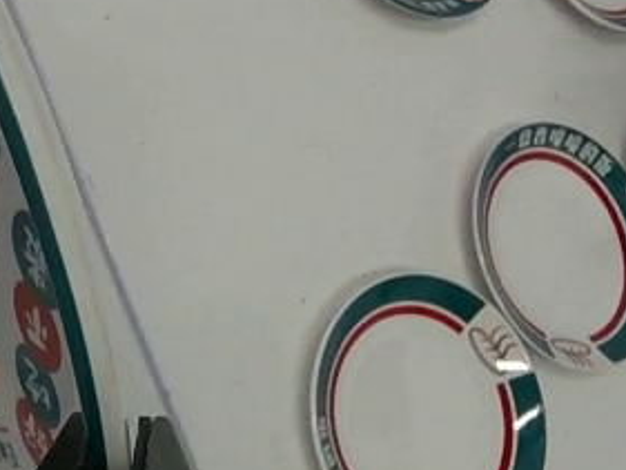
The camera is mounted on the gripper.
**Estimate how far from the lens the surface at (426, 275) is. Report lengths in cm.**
64.6 centimeters

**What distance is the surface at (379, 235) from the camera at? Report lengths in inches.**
25.2 inches

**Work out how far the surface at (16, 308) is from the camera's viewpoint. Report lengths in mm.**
160 millimeters

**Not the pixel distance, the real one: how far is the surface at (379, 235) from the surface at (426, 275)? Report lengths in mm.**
44 millimeters

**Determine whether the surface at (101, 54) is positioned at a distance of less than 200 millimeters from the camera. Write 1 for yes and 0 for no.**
0

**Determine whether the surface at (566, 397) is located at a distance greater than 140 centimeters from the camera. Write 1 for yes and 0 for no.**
0

